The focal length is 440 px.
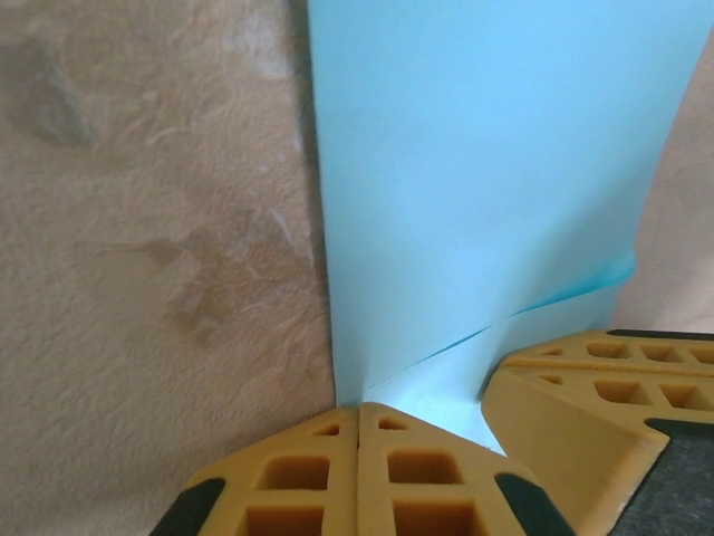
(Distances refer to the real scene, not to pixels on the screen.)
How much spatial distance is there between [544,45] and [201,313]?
0.242 feet

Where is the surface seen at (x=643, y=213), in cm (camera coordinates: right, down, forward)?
(8.2, -1.5, 12.2)

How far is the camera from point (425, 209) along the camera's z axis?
0.08 m

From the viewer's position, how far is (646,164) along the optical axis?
0.361ft

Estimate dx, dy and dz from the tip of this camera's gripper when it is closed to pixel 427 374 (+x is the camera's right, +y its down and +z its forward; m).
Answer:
(0.016, -0.009, 0.006)

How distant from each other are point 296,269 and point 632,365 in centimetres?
8.7

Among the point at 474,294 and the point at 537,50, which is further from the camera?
the point at 474,294

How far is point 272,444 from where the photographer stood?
0.07 meters

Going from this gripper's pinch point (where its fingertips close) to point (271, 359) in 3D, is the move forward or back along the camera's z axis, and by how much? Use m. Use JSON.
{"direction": "back", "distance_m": 0.018}

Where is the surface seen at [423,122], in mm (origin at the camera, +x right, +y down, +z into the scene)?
(11, -23, 69)

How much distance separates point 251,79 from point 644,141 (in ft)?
0.32

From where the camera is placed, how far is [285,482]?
0.238 ft

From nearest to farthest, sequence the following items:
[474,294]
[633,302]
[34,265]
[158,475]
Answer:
[34,265], [158,475], [474,294], [633,302]

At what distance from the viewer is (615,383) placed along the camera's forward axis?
10.1 cm

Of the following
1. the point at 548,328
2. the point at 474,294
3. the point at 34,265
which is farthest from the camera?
the point at 548,328

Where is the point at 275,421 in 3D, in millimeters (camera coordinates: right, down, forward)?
(-15, 30, 82)

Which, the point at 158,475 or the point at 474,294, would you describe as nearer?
the point at 158,475

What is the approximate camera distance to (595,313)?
13.0cm

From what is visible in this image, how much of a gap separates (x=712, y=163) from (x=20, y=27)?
0.17m

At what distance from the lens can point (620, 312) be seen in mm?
142

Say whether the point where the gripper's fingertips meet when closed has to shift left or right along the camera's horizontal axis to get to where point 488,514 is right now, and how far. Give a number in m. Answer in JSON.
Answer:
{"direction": "right", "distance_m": 0.016}

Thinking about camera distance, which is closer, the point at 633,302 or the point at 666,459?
the point at 666,459

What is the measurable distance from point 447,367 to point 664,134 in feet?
0.26

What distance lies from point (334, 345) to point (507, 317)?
0.161 ft

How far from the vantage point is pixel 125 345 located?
0.06 meters

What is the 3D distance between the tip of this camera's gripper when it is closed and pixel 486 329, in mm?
38

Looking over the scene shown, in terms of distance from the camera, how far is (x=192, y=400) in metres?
0.07
